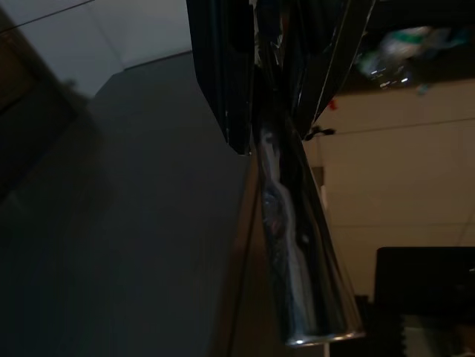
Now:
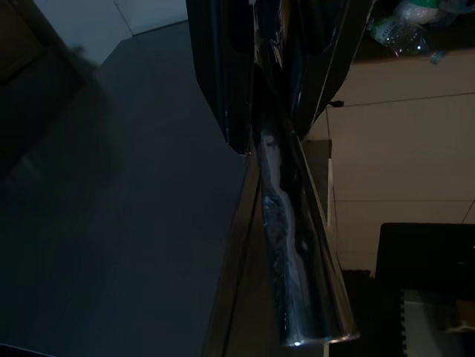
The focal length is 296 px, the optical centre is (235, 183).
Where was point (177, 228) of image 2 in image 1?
[167, 274]
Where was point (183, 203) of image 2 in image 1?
[174, 246]
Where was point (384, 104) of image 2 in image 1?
[373, 132]
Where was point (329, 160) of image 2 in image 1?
[322, 187]
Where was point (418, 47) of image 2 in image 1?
[405, 80]
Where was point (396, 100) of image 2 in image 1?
[386, 128]
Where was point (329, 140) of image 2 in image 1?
[321, 168]
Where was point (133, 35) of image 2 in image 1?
[124, 69]
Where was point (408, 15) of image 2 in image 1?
[393, 50]
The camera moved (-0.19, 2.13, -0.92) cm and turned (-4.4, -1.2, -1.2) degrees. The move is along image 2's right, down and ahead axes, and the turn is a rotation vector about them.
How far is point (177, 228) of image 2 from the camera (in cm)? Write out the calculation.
Same point in image 1: (167, 274)
Lens distortion: small
Without the rotation = (167, 274) rotated by (4.4, 1.2, 1.2) degrees = (173, 248)
Disparity in y = 248 - 228 = 20 px
Pixels from centre = 248 - 183 = 65 px
Depth = (focal length · move down - pixels from centre · move ahead) / disparity = (296 · 2.13 - 65 · (-0.92)) / 20 = (630.48 - (-59.8)) / 20 = 690.28 / 20 = 34.5 cm
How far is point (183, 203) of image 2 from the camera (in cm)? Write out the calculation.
Same point in image 1: (174, 246)
Lens distortion: small
Without the rotation = (174, 246) rotated by (4.4, 1.2, 1.2) degrees = (180, 221)
Disparity in y = 221 - 203 = 18 px
Pixels from centre = 221 - 183 = 38 px
Depth = (focal length · move down - pixels from centre · move ahead) / disparity = (296 · 2.13 - 38 · (-0.92)) / 18 = (630.48 - (-34.96)) / 18 = 665.44 / 18 = 37.0 cm
